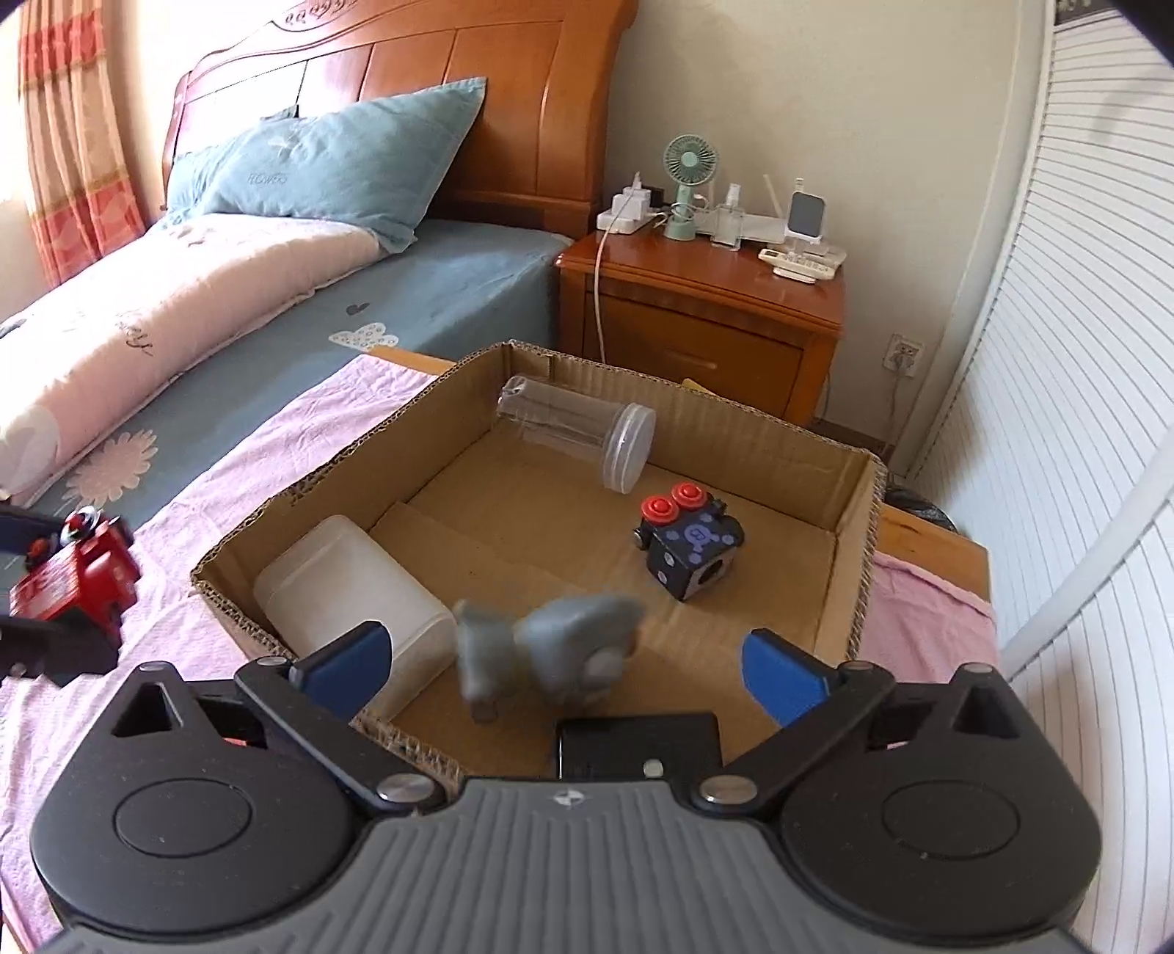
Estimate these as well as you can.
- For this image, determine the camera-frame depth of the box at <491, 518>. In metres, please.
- roughly 0.311 m
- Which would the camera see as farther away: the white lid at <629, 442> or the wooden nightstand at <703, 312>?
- the wooden nightstand
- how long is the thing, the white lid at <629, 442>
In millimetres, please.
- roughly 52 mm
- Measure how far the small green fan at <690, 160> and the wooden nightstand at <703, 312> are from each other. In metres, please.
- roughly 0.326 m
